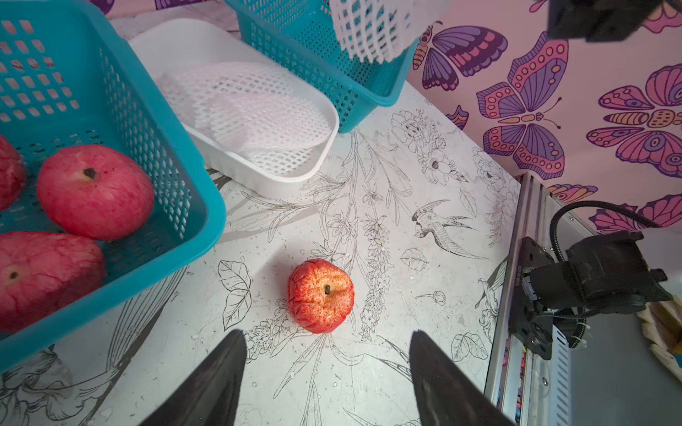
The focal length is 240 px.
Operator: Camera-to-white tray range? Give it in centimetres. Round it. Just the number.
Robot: 25
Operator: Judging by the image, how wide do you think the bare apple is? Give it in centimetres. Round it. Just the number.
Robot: 7
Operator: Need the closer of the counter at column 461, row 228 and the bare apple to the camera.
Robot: bare apple
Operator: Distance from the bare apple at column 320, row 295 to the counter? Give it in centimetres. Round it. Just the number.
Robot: 32
